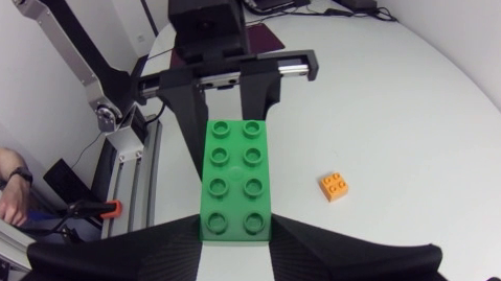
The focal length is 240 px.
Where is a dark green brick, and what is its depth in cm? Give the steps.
Location: (236, 180)
Opposite edges: (202, 181), (268, 181)
Size in the image = 268 - 202 = 66 px
Real size ≈ 3.1 cm
Depth = focal length · real size / size in the image = 240 · 3.1 / 66 = 11.3 cm
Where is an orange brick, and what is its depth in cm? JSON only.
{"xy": [334, 186], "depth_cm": 31.5}
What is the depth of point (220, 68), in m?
0.18
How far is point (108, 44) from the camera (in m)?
1.94
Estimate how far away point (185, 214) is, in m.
0.36
